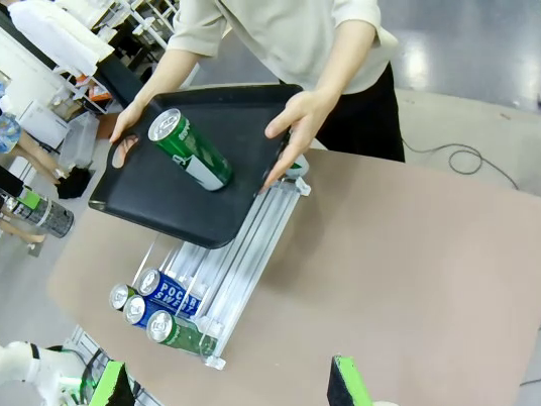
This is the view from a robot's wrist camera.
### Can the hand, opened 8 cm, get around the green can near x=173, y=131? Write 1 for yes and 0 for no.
1

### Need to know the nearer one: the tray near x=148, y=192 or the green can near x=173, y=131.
the green can

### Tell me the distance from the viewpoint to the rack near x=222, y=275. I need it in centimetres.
71.1 cm

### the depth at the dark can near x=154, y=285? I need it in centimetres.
60.3 cm

